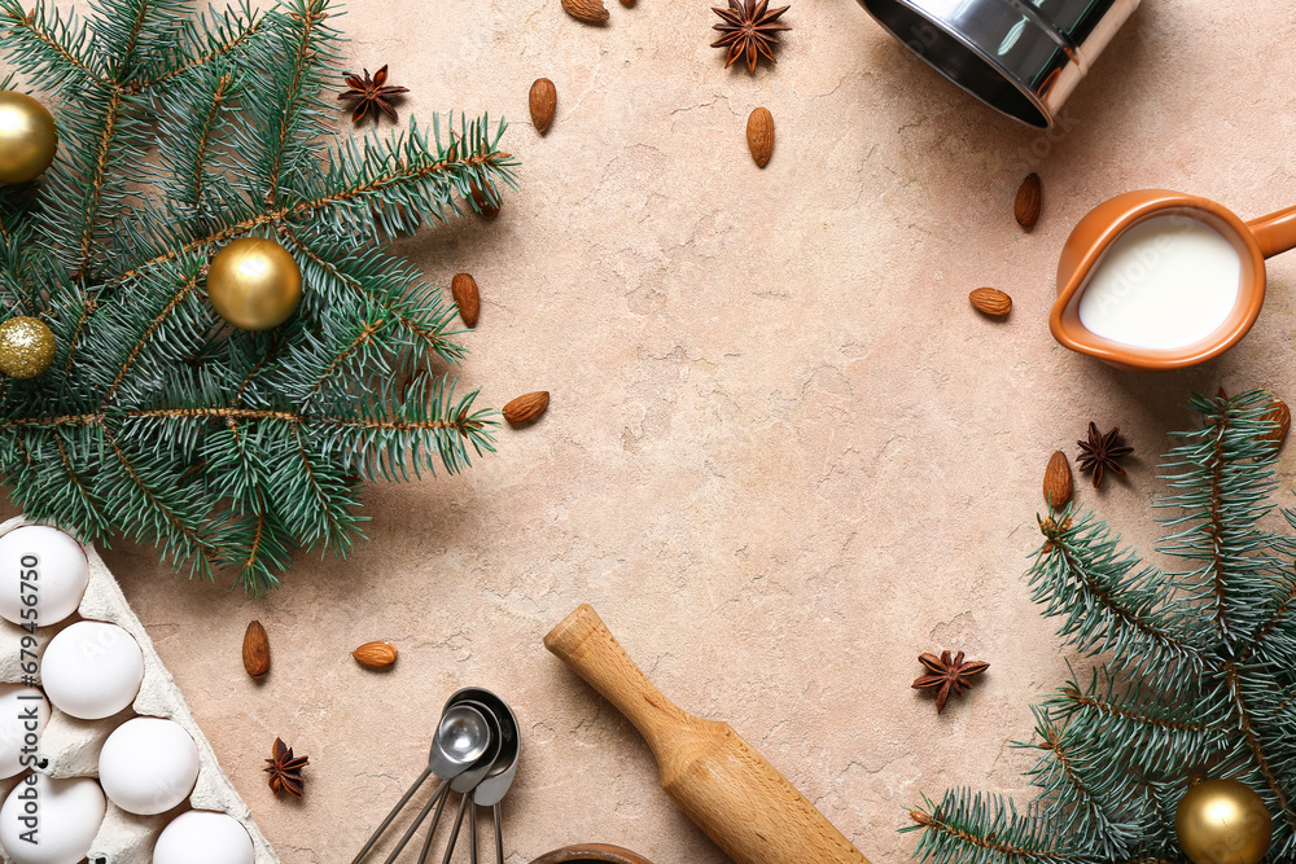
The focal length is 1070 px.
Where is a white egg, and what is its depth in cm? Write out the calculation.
Position in the image: (92, 670)
Endpoints: (42, 684), (143, 656)
Size in pixels = √((143 − 42)² + (684 − 656)²) = 105 px
Actual size ≈ 4.4 cm
Depth = focal length × actual size / size in pixels = 1070 × 4.4 / 105 = 44.8 cm
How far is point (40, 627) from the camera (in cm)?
45.8
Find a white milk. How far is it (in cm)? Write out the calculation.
Position in the image: (1163, 285)
Endpoints: (1080, 319), (1238, 254)
Size in pixels = √((1238 − 1080)² + (319 − 254)²) = 171 px
Actual size ≈ 7.3 cm
Depth = focal length × actual size / size in pixels = 1070 × 7.3 / 171 = 45.7 cm
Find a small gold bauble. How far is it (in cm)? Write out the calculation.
Position in the image: (254, 284)
Endpoints: (211, 262), (296, 305)
Size in pixels = √((296 − 211)² + (305 − 262)²) = 95 px
Actual size ≈ 3.7 cm
Depth = focal length × actual size / size in pixels = 1070 × 3.7 / 95 = 41.7 cm
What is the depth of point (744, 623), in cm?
49.4
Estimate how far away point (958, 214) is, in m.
0.495
